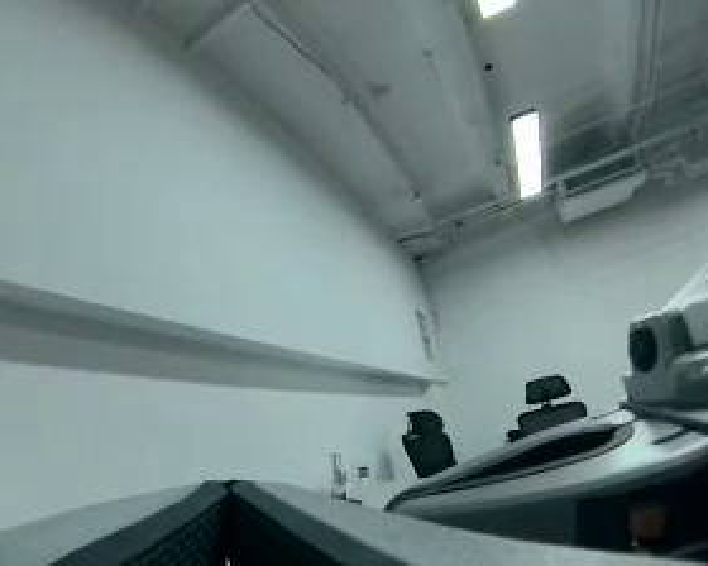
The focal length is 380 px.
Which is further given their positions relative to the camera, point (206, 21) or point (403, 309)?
point (403, 309)

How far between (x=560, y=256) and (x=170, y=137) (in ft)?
14.42

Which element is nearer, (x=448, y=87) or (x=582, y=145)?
(x=448, y=87)

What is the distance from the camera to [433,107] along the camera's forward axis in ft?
9.76

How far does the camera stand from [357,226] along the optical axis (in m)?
3.13

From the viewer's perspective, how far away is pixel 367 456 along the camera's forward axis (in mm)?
2356

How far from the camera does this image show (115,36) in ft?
3.92

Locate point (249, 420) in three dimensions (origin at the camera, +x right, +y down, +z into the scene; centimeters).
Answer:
(-40.5, 56.2, 144.3)

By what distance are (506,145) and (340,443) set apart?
304.1 cm

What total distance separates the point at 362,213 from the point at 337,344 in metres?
1.68

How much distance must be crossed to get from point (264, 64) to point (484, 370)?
3.80 meters

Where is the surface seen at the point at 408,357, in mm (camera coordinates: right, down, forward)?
(465, 617, 3247)

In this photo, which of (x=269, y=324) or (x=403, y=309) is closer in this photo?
(x=269, y=324)

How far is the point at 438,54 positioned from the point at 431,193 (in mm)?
1663

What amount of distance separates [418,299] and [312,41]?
2.86 metres

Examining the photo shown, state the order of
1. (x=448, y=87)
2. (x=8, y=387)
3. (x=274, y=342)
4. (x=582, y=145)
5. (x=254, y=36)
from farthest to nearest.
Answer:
(x=582, y=145), (x=448, y=87), (x=254, y=36), (x=274, y=342), (x=8, y=387)

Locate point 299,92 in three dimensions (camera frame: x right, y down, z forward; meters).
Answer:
(-0.297, -1.223, 2.306)

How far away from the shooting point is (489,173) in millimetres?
3793

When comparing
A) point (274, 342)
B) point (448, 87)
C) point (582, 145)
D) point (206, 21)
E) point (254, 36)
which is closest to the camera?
point (274, 342)

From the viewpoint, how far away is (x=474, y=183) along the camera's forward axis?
4.06 meters

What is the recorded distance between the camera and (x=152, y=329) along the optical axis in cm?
108.8

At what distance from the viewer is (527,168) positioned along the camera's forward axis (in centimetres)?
312.2

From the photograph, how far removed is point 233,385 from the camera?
1430mm
